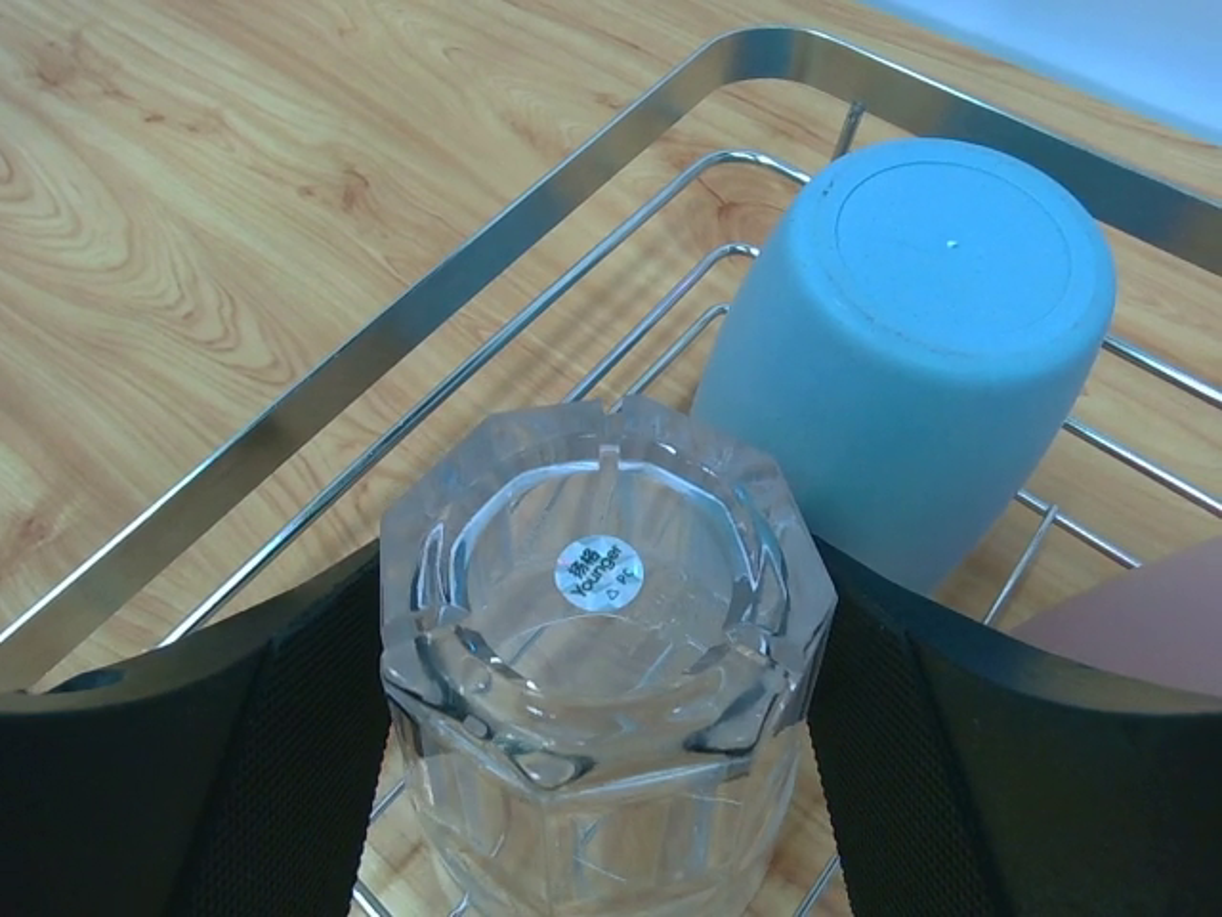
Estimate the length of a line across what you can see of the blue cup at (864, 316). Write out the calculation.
True size ≈ 5.6 cm
Edge pixels: (760, 254), (1058, 431)
Apparent size = √((1058 - 760)² + (431 - 254)²) = 347 px
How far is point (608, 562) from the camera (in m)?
0.103
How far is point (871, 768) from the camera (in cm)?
10.3
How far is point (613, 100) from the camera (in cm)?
33.3
